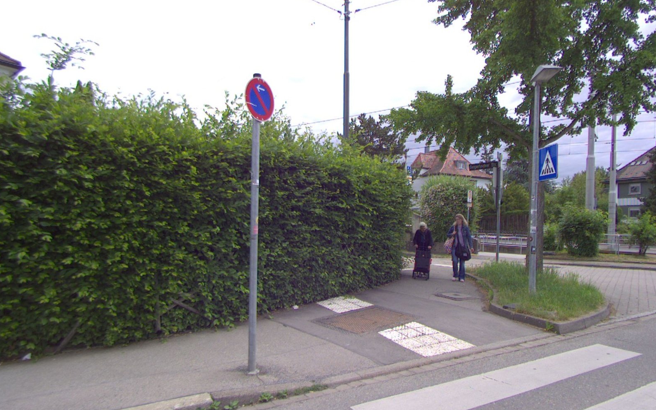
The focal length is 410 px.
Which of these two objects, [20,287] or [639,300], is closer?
[20,287]

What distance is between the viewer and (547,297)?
683cm

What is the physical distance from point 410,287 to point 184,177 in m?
5.38

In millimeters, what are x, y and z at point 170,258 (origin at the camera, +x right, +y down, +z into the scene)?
(-1926, 623, 4958)

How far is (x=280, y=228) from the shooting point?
650 cm

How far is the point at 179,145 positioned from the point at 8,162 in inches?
70.4

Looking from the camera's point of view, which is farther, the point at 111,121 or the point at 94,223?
the point at 111,121

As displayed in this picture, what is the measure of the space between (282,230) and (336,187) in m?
1.44

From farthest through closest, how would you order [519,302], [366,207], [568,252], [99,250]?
1. [568,252]
2. [366,207]
3. [519,302]
4. [99,250]

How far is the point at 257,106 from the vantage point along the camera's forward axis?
4.26 meters

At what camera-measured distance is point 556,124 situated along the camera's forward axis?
10.1m

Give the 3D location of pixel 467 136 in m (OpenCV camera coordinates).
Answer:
(3.58, -1.70, 10.58)

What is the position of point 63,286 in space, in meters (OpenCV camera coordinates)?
(-2.84, 0.85, 4.34)

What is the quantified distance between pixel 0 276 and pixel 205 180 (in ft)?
7.78

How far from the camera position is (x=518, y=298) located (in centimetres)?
678

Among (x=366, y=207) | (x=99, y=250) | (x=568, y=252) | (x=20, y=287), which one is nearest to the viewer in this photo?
(x=20, y=287)

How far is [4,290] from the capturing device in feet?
13.3

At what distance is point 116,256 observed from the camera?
15.3ft

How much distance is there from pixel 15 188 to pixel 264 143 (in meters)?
2.99

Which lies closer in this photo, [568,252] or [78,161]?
[78,161]

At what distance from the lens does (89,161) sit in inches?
180

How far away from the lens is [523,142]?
33.6 feet

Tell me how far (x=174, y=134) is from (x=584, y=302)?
23.1 feet
